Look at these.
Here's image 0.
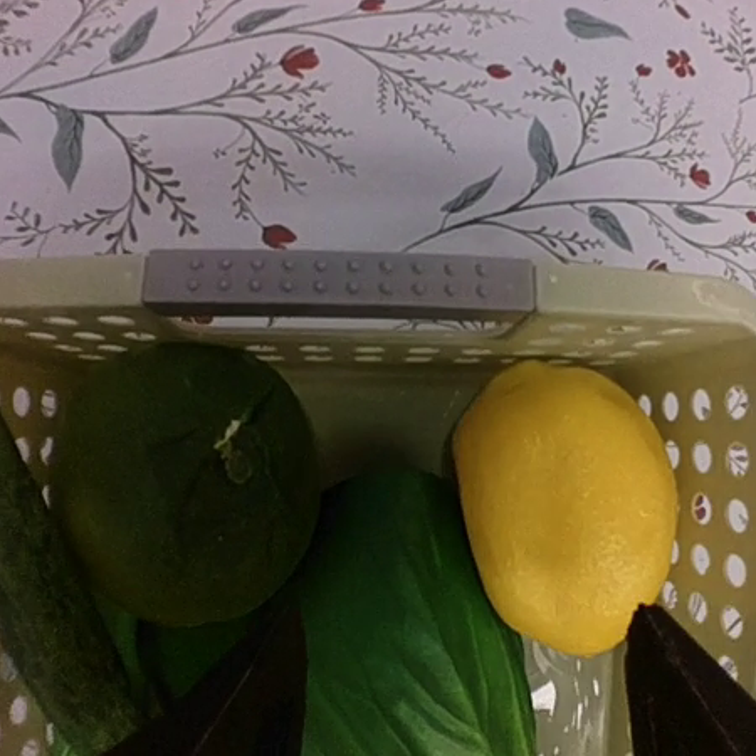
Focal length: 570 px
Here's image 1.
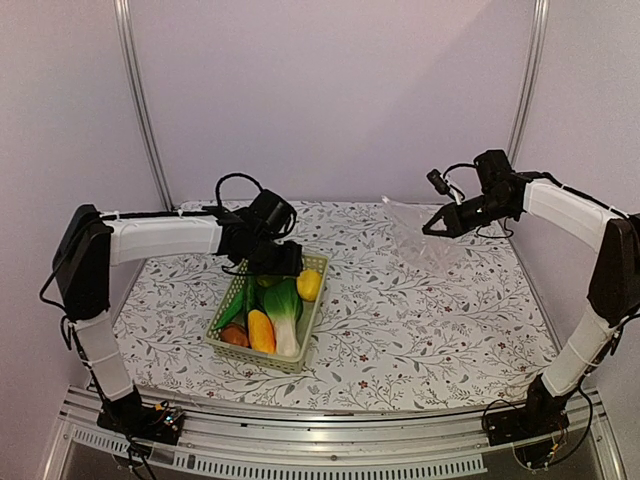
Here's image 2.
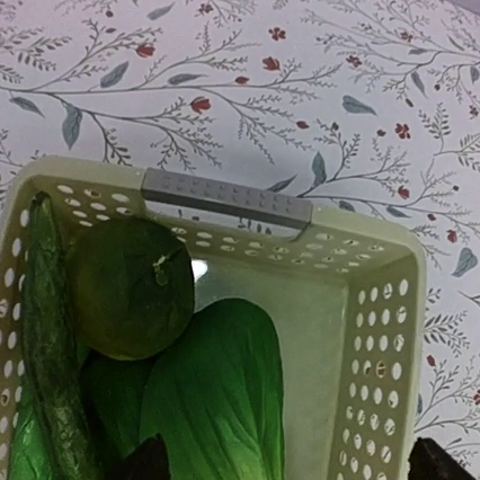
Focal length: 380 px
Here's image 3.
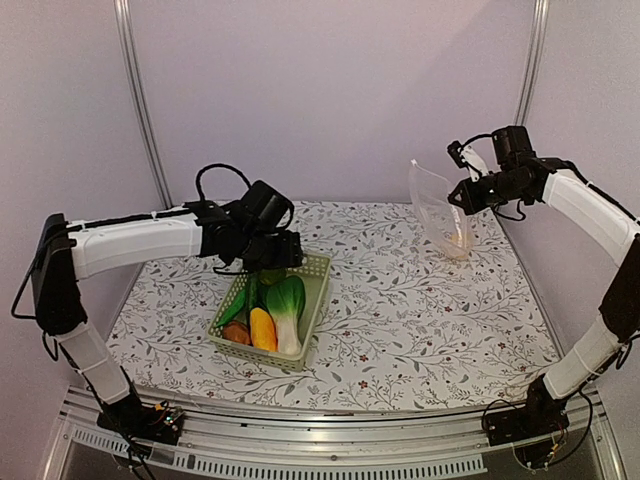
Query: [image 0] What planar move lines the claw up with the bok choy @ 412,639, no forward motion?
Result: 1.4 centimeters to the left; 4.0 centimeters down
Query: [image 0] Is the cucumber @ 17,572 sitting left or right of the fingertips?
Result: Left
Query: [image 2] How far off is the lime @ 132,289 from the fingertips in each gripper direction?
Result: 7.4 centimeters to the left; 0.4 centimeters up; 8.7 centimeters forward
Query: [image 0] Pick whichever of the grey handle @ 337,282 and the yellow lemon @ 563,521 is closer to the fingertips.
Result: The yellow lemon
